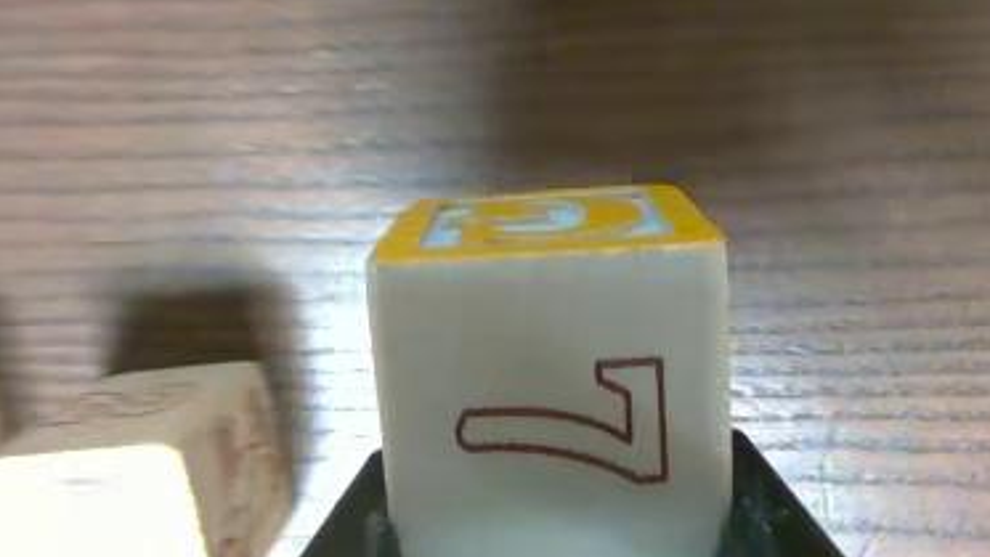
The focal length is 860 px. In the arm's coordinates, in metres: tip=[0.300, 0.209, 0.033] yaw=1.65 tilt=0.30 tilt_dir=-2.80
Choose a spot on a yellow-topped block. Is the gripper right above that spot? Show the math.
Yellow-topped block: pixel (548, 370)
Going straight down, the gripper lands at: (536, 522)
Gap right in the image ≈ 0.003 m
Gap up in the image ≈ 0.022 m
Image right, in the arm's axes = (cos(yaw), sin(yaw)) = (cos(1.65), sin(1.65)) = (-0.079, 0.997)
Image up, in the arm's axes = (-sin(yaw), cos(yaw)) = (-0.997, -0.079)
Move = gap right * image right + gap up * image up = 0.003 * (-0.079, 0.997) + 0.022 * (-0.997, -0.079) = (-0.022, 0.001) m
Target = tip + move = (0.300, 0.209) + (-0.022, 0.001) = (0.278, 0.210) m
Distance to move = sqrt((-0.022)^2 + 0.001^2) = 0.022 m
Lined up (within 0.02 m)? 0.022 >= 0.02, so no
